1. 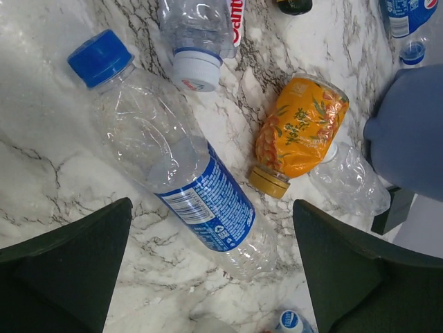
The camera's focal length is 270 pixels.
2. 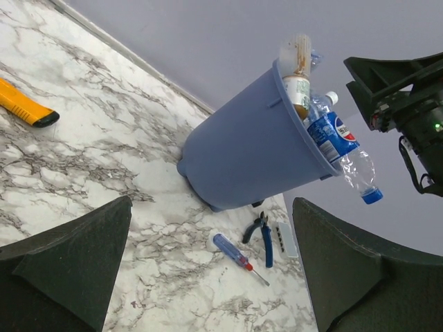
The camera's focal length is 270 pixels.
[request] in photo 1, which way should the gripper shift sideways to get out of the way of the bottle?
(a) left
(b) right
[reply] b
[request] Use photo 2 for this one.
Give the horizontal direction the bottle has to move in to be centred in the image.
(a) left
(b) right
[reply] a
